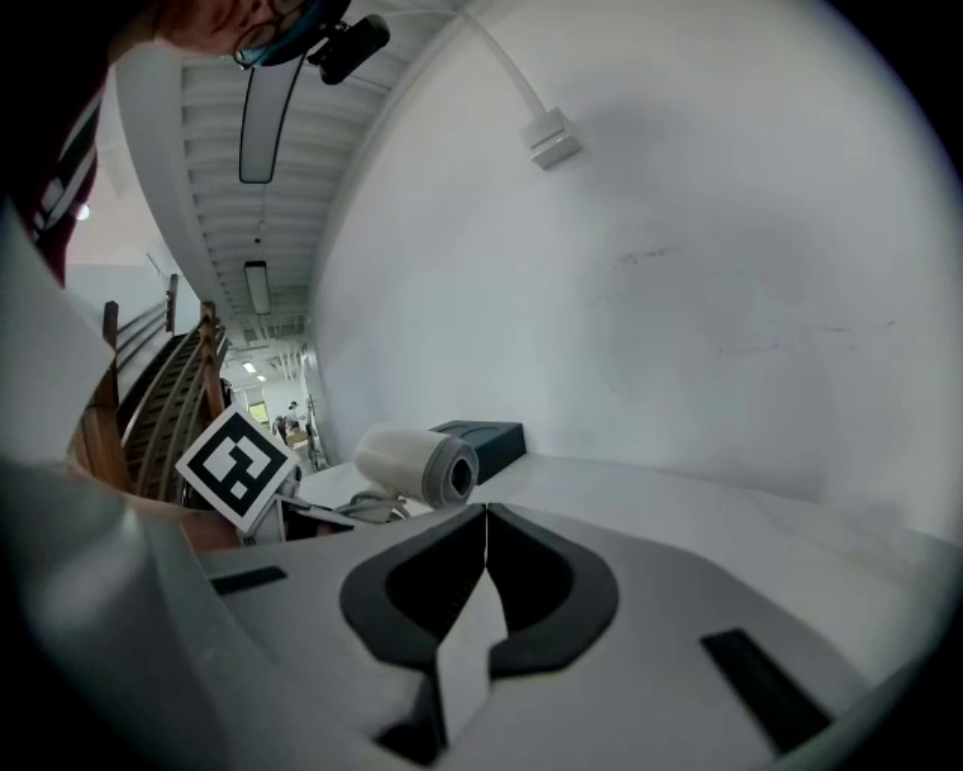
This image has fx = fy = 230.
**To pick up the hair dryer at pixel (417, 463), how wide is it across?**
It measures about 6.5 cm.

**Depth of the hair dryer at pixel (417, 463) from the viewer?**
18.7 cm.

